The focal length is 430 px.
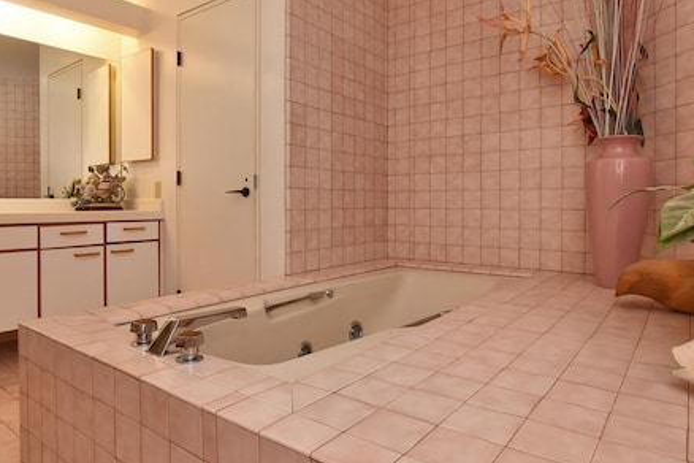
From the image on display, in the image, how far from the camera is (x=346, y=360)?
102 cm

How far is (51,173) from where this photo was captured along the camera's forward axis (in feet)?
9.40

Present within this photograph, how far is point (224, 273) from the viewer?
2408 millimetres

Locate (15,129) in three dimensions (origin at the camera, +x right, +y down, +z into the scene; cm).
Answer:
(-208, -65, 270)

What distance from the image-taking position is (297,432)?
0.68 m

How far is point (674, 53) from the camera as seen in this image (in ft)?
5.52

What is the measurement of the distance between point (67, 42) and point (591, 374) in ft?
11.0

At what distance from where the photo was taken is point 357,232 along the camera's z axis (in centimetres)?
256

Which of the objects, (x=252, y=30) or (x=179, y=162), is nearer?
(x=252, y=30)

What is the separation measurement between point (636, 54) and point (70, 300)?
115 inches

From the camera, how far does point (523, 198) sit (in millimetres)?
2289

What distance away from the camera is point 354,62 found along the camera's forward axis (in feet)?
8.09

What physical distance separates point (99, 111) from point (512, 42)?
2695mm

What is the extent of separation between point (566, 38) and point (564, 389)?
6.34 feet

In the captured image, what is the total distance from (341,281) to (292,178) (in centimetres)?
56

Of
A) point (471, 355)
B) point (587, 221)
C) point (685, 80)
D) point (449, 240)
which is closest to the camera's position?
point (471, 355)

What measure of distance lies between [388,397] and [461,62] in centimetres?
216

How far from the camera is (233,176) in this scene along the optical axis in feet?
7.64

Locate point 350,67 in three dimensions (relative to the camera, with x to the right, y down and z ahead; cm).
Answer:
(2, -95, 245)

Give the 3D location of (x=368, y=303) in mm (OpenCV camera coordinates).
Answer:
(108, 356, 2186)

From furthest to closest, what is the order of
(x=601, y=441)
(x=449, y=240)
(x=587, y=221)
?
(x=449, y=240), (x=587, y=221), (x=601, y=441)

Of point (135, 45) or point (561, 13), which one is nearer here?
point (561, 13)

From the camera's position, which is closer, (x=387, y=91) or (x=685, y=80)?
(x=685, y=80)
